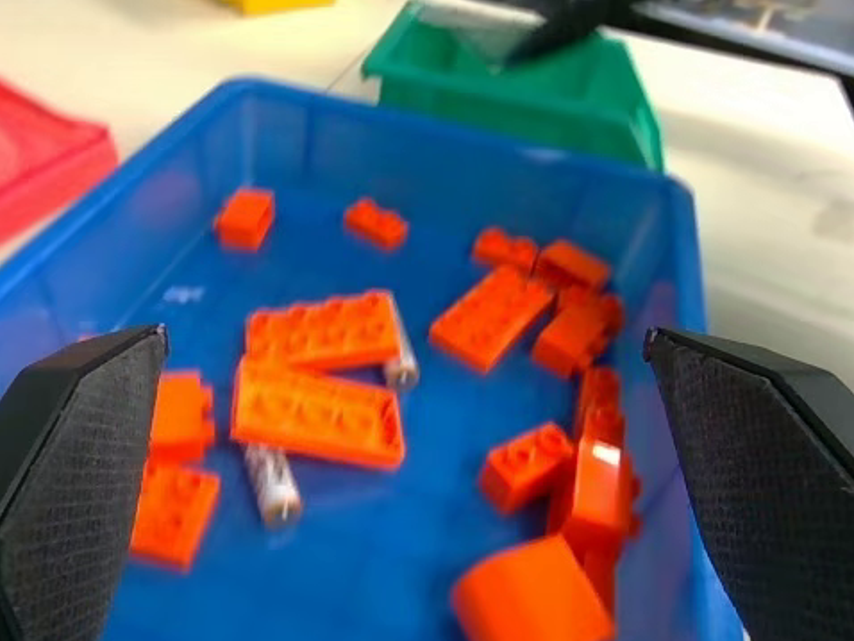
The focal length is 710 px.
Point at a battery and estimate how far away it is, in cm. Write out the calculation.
Pixel: (274, 481)
Edges: (262, 446), (286, 523)
Apparent span = √((286 - 262)² + (523 - 446)²) = 81 px
True span ≈ 2.7 cm
Depth = focal length × true span / apparent span = 710 × 2.7 / 81 = 23.7 cm
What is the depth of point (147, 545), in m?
0.215
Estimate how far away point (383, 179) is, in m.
0.367
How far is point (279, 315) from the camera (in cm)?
29.4
